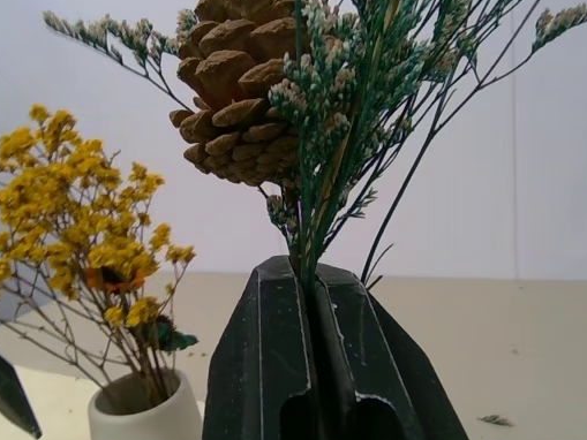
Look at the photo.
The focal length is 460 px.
I need to know which of the surface at (129,355) and the surface at (225,58) is farther from the camera. The surface at (129,355).
Which one is farther, camera-wise: the surface at (158,330) or the surface at (24,242)? The surface at (158,330).
How far does the camera sit from the surface at (76,288)? [centimetres] Roughly is fine. ~23 centimeters.
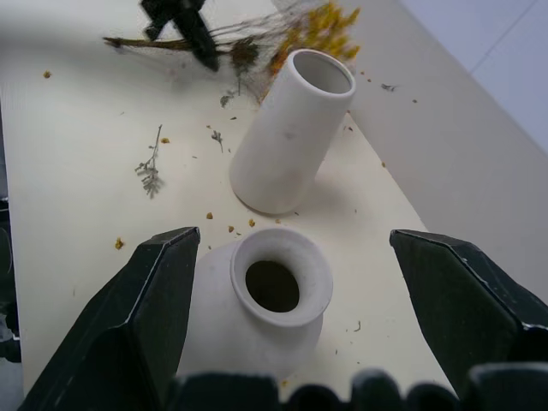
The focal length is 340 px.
I need to know which of the surface at (75,187) and the surface at (351,148) is farther from the camera. The surface at (351,148).
Which one is farther, camera-wise: the surface at (44,288) or the surface at (284,259)? The surface at (44,288).
How far does the camera sit from the surface at (34,253)? [centimetres] Roughly is fine. ~25 centimeters.
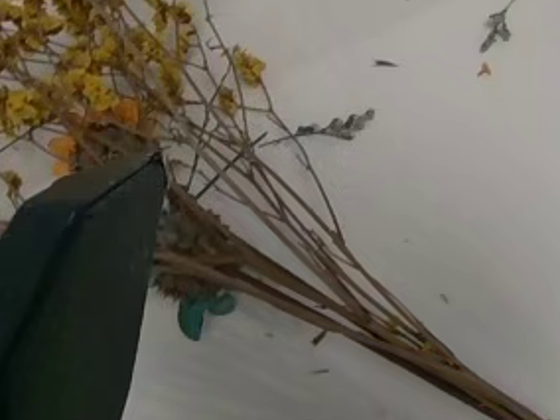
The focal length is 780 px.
I need to know which of the surface at (391,103) and the surface at (557,210) is farther from the camera. The surface at (391,103).
Which one is farther, camera-wise: the surface at (105,353) or the surface at (460,107)? The surface at (460,107).
How far does the camera sit from the surface at (391,10)? [centimetres] Roughly is fine. ~29 centimeters.
